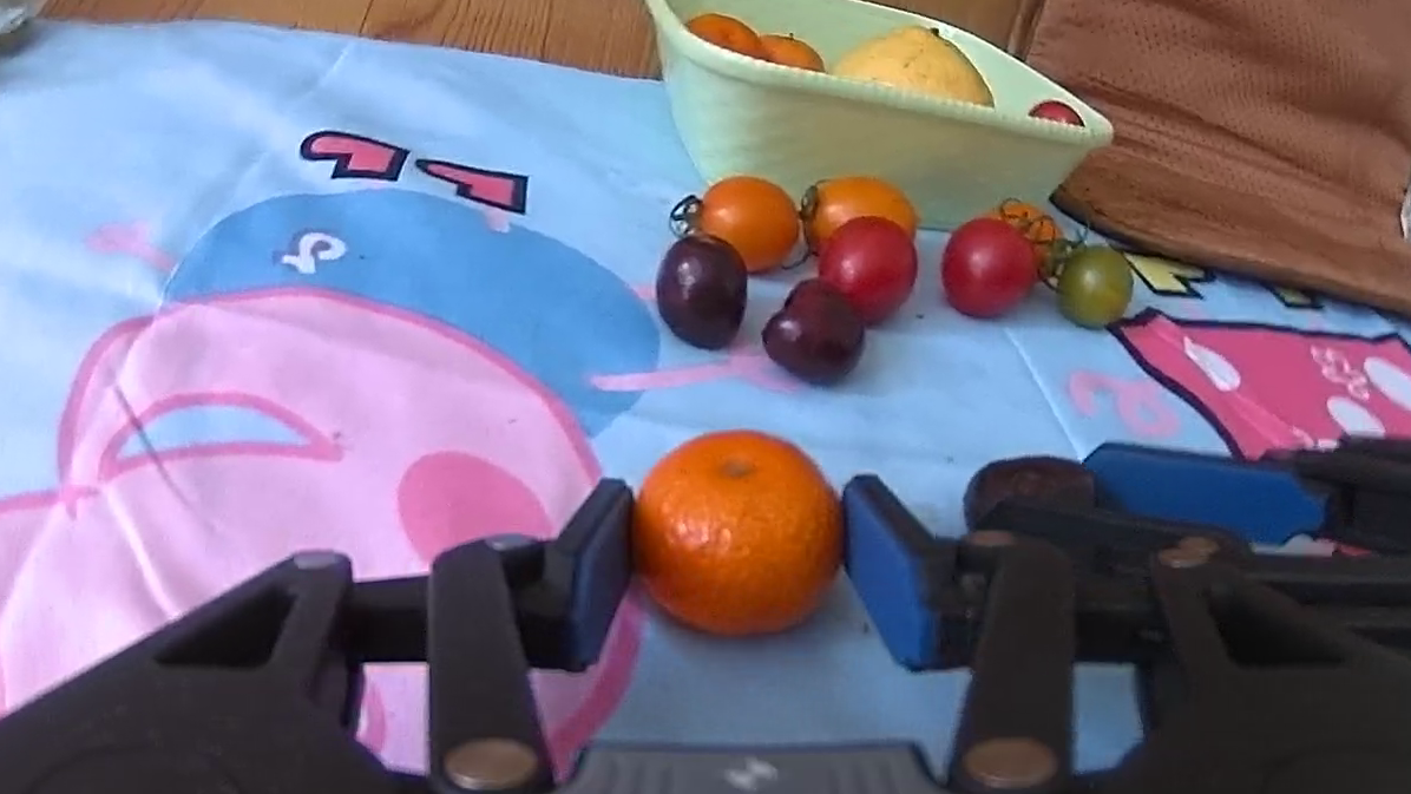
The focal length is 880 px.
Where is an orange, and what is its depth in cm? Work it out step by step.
Location: (737, 537)
Opposite edges: (737, 431), (737, 635)
Span in pixels = 635 - 431 = 204 px
True span ≈ 3.4 cm
Distance = focal length * true span / span in pixels = 880 * 3.4 / 204 = 14.7 cm
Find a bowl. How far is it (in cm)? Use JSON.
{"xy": [796, 126], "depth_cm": 27.6}
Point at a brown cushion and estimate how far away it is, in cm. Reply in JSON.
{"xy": [1268, 41], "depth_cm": 44.9}
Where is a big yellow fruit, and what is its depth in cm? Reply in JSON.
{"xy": [914, 58], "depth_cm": 29.6}
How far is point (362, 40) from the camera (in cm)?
34.8
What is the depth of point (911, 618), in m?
0.10
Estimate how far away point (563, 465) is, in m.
0.18
